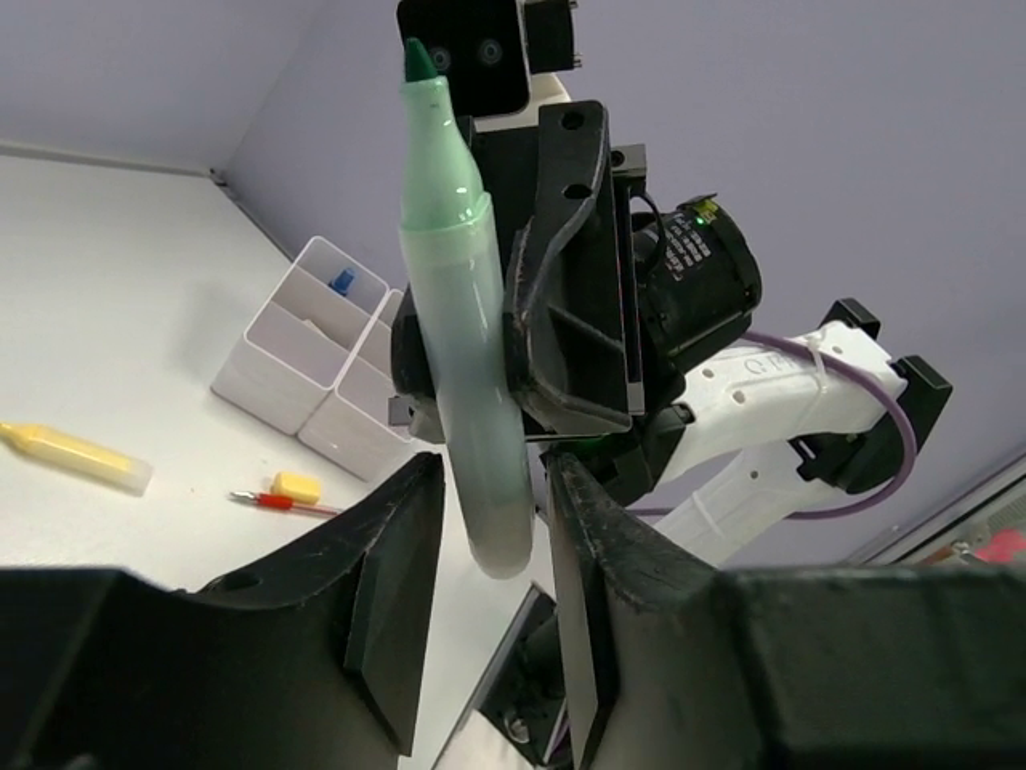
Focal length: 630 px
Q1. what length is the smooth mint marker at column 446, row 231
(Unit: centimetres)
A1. About 10 centimetres.

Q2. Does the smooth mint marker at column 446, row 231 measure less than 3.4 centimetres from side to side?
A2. Yes.

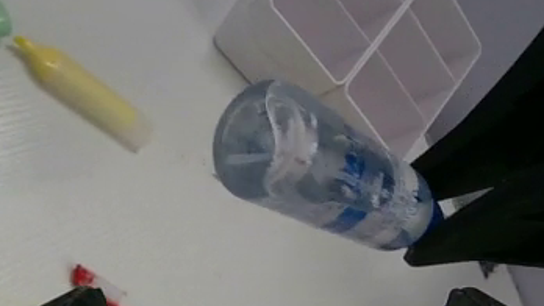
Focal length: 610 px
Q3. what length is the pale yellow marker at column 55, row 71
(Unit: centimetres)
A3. About 10 centimetres.

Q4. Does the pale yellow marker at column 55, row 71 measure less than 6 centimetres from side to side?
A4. Yes.

